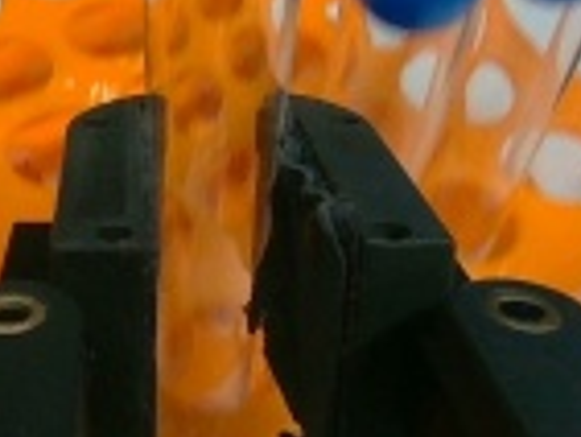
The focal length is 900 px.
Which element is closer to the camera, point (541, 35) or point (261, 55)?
point (261, 55)

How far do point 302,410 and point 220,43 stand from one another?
0.038 meters

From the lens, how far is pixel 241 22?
0.066m

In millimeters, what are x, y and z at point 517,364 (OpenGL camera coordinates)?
(16, -10, -69)

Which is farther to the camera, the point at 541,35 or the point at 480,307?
the point at 541,35

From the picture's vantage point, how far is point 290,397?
9.1cm

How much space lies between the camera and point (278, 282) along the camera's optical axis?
90 mm

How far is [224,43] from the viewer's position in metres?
0.068

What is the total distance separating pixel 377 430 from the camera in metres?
0.084

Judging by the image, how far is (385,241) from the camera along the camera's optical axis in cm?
7.5

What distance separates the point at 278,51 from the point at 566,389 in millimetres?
32

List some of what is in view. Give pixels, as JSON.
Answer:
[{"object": "clear test tube", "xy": [224, 63]}]

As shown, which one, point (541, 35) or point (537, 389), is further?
point (541, 35)

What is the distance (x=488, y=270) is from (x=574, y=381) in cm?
7.2

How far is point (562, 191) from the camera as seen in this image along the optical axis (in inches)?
5.92

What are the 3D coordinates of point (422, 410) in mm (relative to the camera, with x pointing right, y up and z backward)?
(11, -16, -81)

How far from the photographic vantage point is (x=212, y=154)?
76 millimetres
